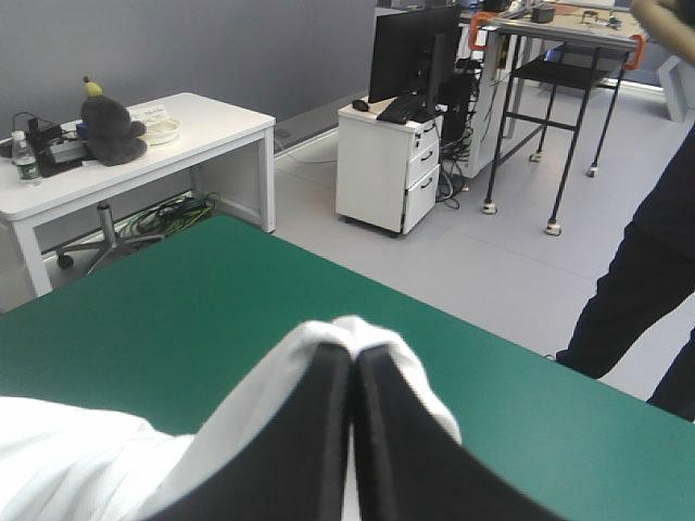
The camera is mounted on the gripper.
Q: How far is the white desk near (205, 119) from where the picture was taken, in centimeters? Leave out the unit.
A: 233.3
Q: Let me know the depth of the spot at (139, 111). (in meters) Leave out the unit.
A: 2.232
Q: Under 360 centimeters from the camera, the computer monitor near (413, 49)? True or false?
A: true
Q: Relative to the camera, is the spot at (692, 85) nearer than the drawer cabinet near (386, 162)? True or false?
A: false
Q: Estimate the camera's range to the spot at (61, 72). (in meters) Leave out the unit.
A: 2.212
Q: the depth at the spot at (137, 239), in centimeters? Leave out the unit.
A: 242.7
